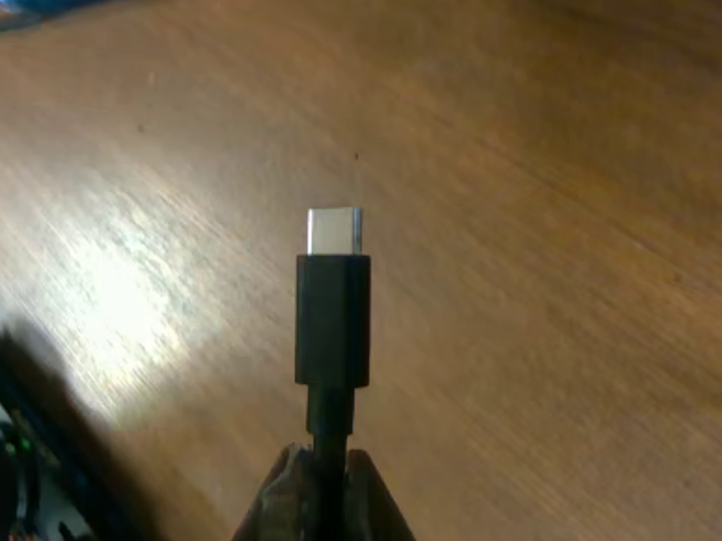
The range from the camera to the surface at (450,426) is twenty-six centimetres.
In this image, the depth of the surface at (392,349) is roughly twenty-seven centimetres.
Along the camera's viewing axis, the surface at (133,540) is thirty-one centimetres out.
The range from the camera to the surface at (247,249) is thirty-one centimetres.
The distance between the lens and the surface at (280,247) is thirty centimetres.
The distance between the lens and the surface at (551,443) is twenty-four centimetres.
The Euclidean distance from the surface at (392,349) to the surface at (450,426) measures four centimetres.
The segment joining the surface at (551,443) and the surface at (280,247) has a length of fifteen centimetres.
